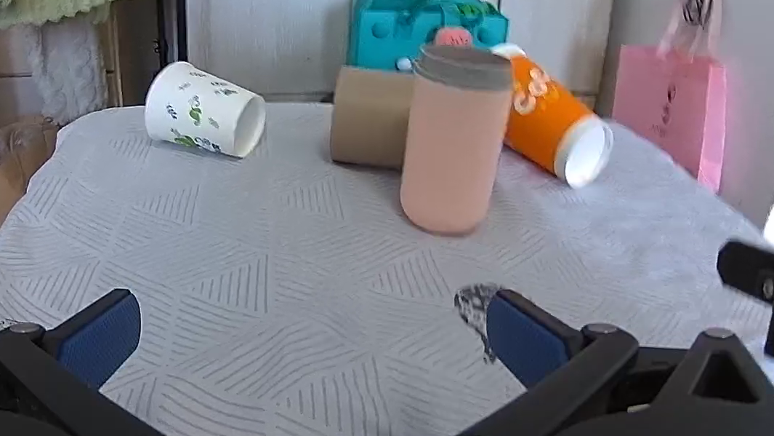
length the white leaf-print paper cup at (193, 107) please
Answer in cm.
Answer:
Approx. 10 centimeters.
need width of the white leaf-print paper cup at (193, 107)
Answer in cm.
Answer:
Approx. 6 centimeters.
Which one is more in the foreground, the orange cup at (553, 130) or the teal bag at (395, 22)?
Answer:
The orange cup.
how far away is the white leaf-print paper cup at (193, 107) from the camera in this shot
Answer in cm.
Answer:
Approx. 42 centimeters.
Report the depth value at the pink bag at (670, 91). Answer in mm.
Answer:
Approx. 933 millimeters.
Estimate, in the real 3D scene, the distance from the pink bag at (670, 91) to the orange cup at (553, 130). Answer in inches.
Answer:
Approx. 30 inches.
